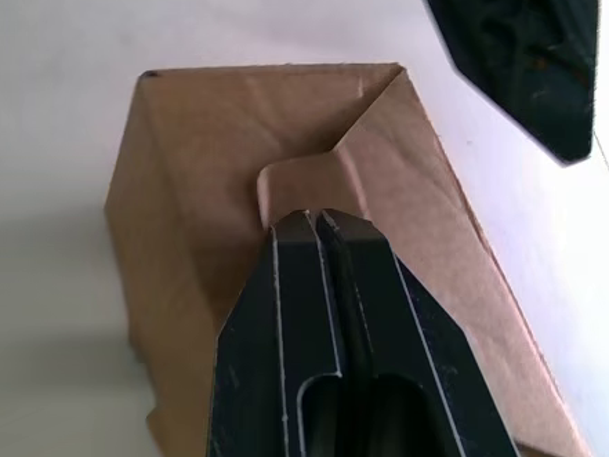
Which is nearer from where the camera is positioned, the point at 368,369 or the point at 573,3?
the point at 368,369

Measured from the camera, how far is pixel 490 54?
0.107m

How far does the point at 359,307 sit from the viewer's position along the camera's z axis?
0.223 feet

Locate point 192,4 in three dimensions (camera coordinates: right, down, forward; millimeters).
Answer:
(-40, -79, 185)

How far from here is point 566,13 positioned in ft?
0.327

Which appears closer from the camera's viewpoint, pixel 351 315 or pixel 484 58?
pixel 351 315

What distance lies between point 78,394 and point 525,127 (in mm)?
116

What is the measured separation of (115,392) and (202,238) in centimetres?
5.7

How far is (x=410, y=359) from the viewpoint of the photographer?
6.3 centimetres

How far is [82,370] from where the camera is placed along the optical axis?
0.414 feet

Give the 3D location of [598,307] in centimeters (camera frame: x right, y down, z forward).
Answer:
(10.8, 2.9, 20.9)

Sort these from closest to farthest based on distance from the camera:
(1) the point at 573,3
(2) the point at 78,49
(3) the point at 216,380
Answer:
(3) the point at 216,380, (1) the point at 573,3, (2) the point at 78,49

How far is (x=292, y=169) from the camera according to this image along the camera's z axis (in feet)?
0.357

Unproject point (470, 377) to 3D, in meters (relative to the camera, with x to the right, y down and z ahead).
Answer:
(0.018, 0.017, 0.063)

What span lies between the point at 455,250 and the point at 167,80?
0.223 feet

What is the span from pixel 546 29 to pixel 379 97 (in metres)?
0.036

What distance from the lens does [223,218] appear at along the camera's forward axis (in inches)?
3.86

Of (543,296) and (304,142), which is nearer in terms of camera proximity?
(304,142)

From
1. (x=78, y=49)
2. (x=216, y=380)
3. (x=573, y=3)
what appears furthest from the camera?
(x=78, y=49)

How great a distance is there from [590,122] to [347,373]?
0.078 metres

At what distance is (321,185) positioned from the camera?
0.111m

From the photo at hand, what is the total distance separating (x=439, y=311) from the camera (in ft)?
0.227

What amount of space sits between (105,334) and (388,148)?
0.082m
